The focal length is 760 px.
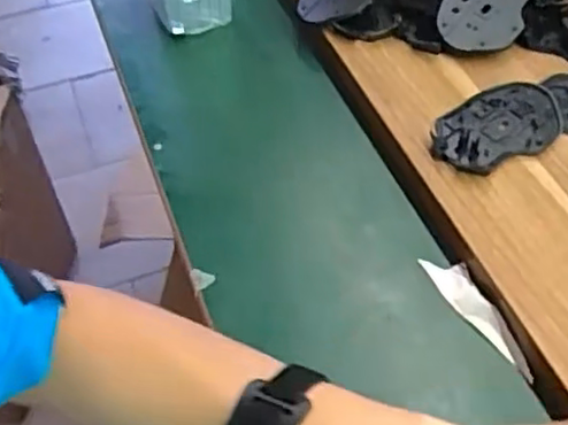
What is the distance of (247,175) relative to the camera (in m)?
0.611

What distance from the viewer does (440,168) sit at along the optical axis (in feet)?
1.866

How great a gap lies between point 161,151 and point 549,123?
312 millimetres

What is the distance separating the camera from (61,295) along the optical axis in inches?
17.06

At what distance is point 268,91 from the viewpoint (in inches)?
26.48

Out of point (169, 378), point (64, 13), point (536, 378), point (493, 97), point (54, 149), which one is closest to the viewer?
point (169, 378)

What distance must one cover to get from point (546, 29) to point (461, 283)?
27.3cm

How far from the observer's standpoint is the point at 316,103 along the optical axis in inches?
25.58

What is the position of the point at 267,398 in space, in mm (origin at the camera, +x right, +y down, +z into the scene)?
(-8, 93, 400)

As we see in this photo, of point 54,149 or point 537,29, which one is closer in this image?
point 537,29

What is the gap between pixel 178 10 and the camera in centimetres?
69.9

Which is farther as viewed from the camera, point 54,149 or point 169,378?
point 54,149

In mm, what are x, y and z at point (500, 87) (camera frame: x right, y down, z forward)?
(180, -103, 613)

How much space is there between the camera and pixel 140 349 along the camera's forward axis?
0.428m

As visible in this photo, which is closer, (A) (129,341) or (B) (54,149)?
(A) (129,341)

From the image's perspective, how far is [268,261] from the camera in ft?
1.858

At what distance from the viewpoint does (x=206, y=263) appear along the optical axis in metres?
0.570

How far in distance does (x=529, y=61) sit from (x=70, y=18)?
4.698 feet

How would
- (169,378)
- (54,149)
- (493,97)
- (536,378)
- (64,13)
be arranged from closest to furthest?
1. (169,378)
2. (536,378)
3. (493,97)
4. (54,149)
5. (64,13)

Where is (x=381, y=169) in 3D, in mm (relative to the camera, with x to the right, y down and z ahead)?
(77, -34, 594)

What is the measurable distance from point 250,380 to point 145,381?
2.31 inches

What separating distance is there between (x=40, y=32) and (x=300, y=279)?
4.922 ft

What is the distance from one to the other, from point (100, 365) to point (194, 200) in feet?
0.635
